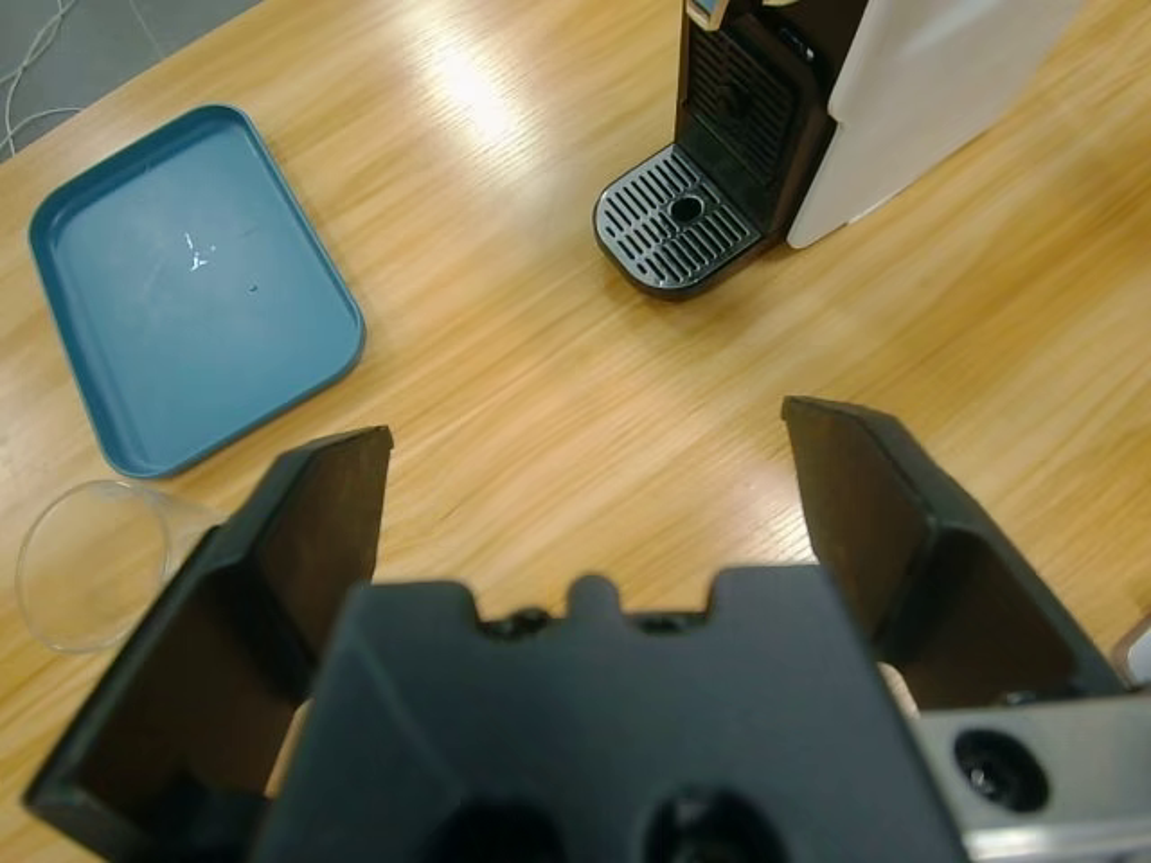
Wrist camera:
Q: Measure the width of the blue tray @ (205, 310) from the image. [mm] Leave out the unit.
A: 169
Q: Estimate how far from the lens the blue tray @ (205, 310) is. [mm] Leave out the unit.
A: 334
